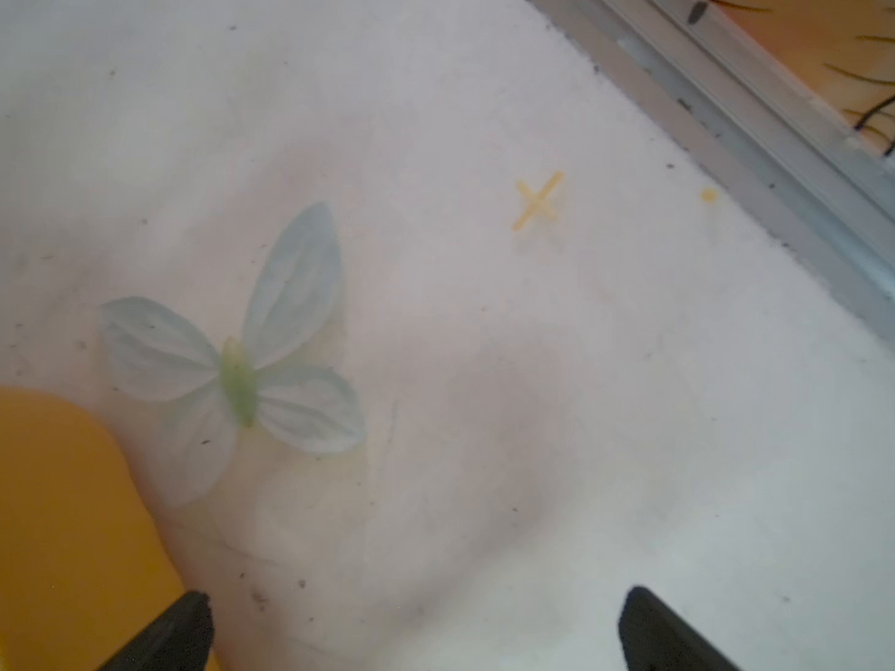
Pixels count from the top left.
How far forward along the tool axis does the printed butterfly @ (231, 387) sit relative to the gripper's fingertips, in centimeters?
7.8 cm

From the camera's perspective on the wrist, up or down to point at the printed butterfly @ (231, 387)?
up

What lateral offset do the fingertips have to make up to be aligned with the printed butterfly @ (231, 387), in centimeters?
left: 7.1 cm

